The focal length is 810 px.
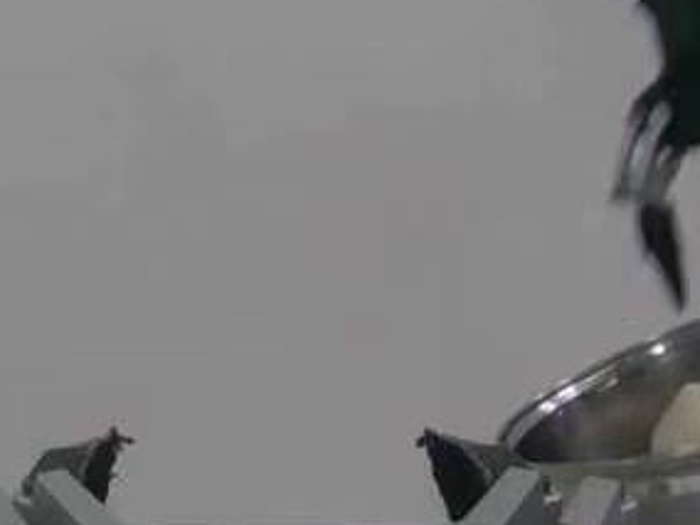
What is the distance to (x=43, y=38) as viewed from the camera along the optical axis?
25.81 inches

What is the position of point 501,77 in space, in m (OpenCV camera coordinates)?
(0.127, -0.159, 0.725)

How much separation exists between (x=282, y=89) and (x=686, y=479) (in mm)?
458

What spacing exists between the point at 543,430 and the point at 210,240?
1.006 feet

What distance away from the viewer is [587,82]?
737 millimetres

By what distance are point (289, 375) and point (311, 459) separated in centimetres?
7.3

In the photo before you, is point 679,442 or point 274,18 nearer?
point 679,442

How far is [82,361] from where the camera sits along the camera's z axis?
2.144 feet

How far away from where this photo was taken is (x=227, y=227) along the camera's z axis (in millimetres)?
677

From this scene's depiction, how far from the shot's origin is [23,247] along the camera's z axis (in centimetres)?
64.8

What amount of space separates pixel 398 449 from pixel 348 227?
7.54 inches

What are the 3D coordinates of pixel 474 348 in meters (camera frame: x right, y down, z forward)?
(0.102, 0.073, 0.710)

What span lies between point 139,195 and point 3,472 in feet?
0.840

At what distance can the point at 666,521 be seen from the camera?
353 millimetres

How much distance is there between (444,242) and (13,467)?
1.341 ft

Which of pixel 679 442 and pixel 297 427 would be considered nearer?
pixel 679 442

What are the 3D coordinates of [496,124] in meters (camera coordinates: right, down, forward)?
(0.122, -0.118, 0.722)

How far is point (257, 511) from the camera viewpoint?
26.73 inches

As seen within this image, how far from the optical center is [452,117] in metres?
0.715

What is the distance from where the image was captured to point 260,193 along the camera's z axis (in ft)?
2.240

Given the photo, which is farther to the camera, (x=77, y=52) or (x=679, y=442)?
(x=77, y=52)
